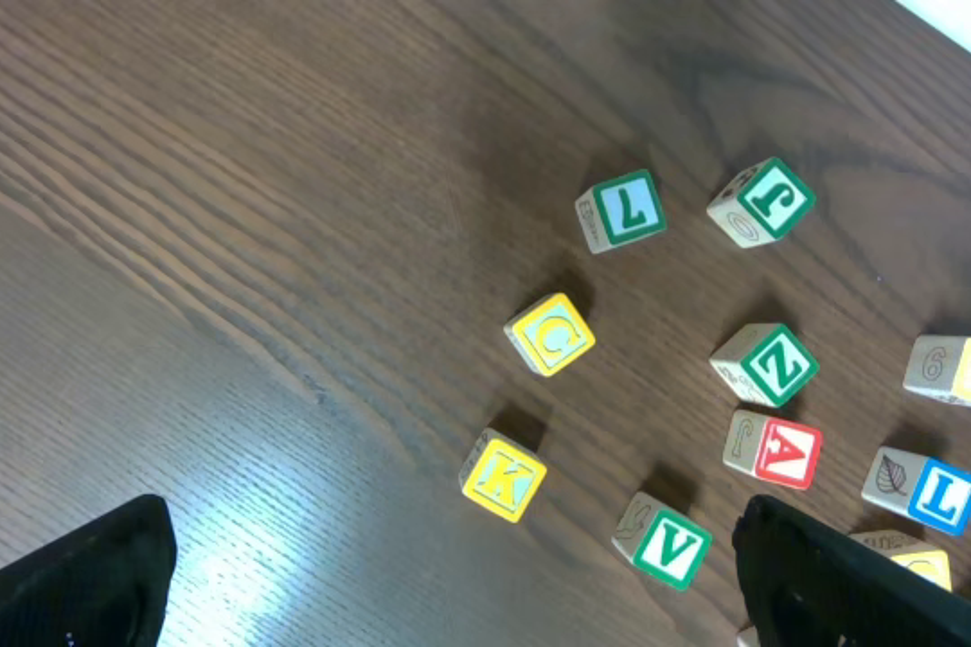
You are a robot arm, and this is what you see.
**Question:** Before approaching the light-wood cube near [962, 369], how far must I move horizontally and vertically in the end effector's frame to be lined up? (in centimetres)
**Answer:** 25.0 right and 7.1 down

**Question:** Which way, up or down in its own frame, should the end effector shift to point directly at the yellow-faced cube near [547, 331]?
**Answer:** down

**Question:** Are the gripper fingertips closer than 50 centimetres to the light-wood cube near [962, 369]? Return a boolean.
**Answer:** true

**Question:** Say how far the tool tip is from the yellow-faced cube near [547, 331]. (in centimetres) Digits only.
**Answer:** 18.3

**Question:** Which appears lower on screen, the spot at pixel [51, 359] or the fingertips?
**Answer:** the fingertips

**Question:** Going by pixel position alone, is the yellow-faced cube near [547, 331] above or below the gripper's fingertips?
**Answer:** above

